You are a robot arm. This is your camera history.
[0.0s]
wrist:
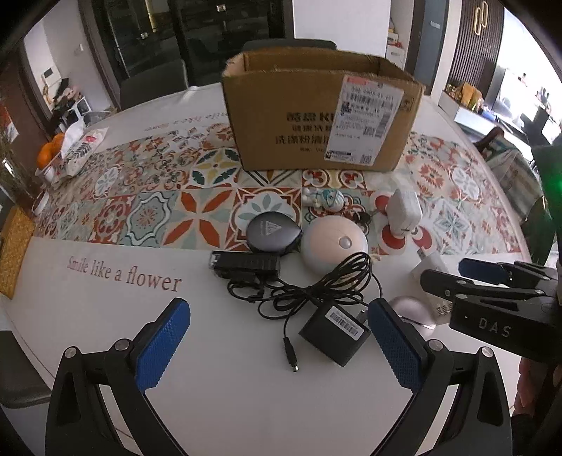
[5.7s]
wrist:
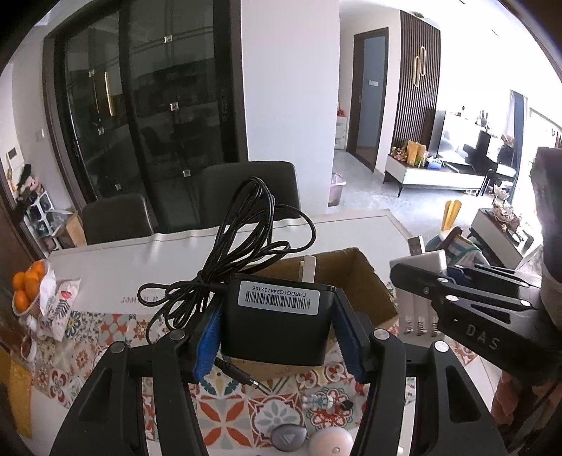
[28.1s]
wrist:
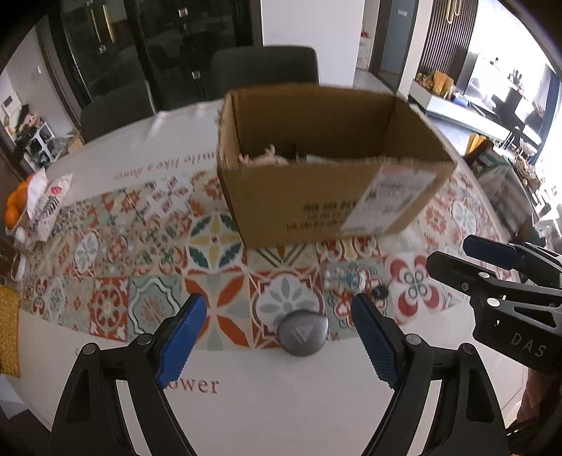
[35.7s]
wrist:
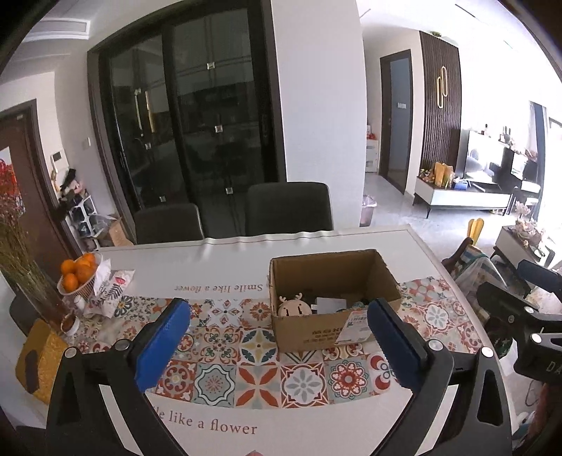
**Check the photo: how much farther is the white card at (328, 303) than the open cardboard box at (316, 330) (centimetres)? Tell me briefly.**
That's about 11.4 cm.

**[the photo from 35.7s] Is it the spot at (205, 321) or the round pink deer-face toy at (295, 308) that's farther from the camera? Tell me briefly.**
The spot at (205, 321) is the more distant one.

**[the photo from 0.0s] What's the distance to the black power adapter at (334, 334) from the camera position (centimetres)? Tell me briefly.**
Close to 16.7 cm.

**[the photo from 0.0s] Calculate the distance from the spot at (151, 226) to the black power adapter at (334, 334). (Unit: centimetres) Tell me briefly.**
The distance is about 27.3 cm.

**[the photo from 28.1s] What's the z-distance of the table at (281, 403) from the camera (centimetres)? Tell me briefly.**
19.5 cm.

